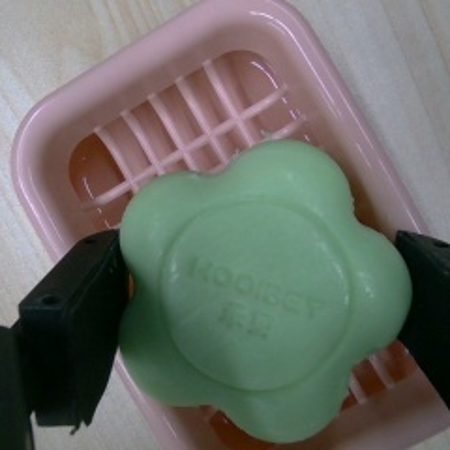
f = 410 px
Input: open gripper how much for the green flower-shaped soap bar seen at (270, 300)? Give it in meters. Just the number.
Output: 0.048
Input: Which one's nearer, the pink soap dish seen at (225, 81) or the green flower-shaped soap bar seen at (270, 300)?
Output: green flower-shaped soap bar
